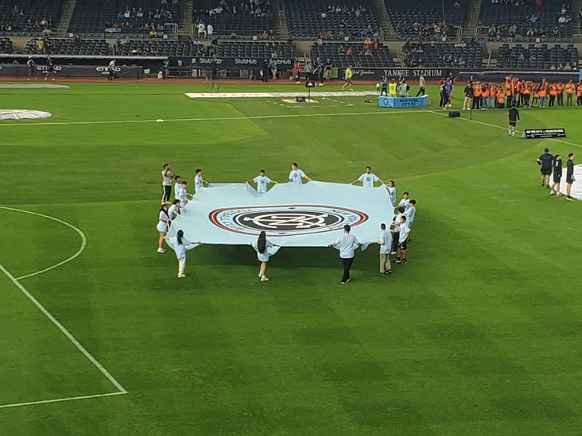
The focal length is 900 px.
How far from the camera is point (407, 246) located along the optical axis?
30.3 meters

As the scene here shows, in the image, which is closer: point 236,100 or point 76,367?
point 76,367

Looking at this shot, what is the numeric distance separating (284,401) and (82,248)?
12426 millimetres

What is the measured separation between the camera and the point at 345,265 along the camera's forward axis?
2633 centimetres

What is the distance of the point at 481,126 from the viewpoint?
56500mm

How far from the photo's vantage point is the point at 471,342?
72.9 ft

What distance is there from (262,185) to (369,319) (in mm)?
11260

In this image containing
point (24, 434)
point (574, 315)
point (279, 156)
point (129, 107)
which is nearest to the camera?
point (24, 434)

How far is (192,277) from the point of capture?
87.5 feet

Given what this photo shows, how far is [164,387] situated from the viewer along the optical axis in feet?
64.4

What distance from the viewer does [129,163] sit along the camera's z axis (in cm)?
4369

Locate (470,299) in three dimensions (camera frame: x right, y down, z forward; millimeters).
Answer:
(5011, 2267, 25281)

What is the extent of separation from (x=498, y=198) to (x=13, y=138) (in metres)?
26.2

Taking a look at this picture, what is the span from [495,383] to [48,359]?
1020cm

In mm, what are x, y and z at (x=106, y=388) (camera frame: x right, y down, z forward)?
(-3981, 3697, 19562)

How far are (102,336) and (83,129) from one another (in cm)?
3216

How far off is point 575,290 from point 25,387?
15.5 m

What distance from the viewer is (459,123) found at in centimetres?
5728

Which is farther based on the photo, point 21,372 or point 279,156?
point 279,156

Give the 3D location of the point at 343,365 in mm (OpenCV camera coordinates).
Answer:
(1199, 3405, 20828)

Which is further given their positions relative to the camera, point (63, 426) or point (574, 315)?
point (574, 315)

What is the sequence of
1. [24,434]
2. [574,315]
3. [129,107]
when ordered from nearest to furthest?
[24,434], [574,315], [129,107]

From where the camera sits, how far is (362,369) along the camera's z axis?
67.8ft
